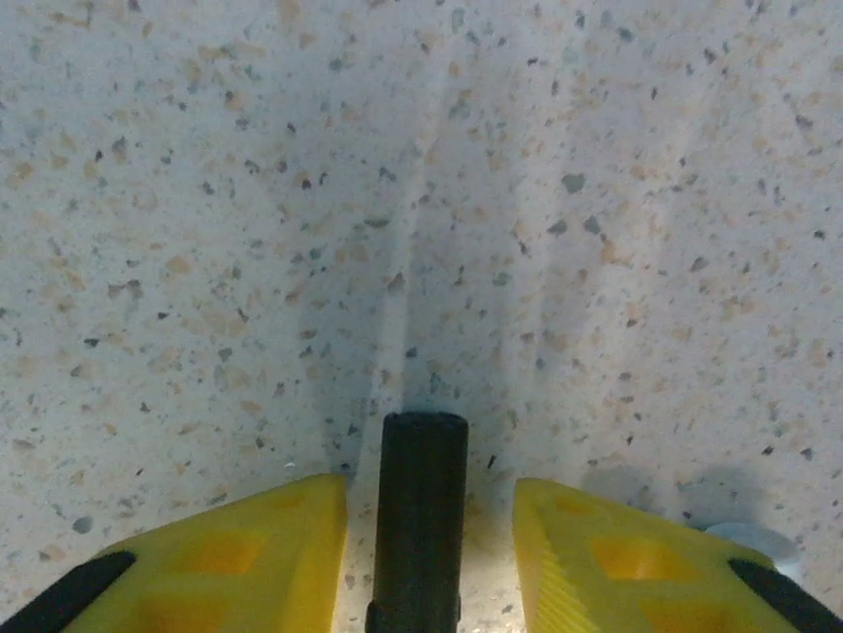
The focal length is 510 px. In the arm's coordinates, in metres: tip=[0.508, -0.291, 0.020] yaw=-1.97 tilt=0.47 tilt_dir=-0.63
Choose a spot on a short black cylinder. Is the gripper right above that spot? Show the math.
Short black cylinder: at (426, 445)
Where the gripper would land: (428, 504)
Gap right in the image ≈ -0.001 m
Gap up in the image ≈ 0.013 m
Image right, in the arm's axes = (cos(yaw), sin(yaw)) = (cos(-1.97), sin(-1.97)) = (-0.389, -0.921)
Image up, in the arm's axes = (-sin(yaw), cos(yaw)) = (0.921, -0.389)
Move = gap right × image right + gap up × image up = -0.001 × (-0.389, -0.921) + 0.013 × (0.921, -0.389) = (0.012, -0.004) m
New position = tip + move = (0.508, -0.291) + (0.012, -0.004) = (0.520, -0.295) m
Distance to move = √(0.012² + (-0.004)²) = 0.013 m
Lined up (within 0.02 m)? 0.013 < 0.02, so yes
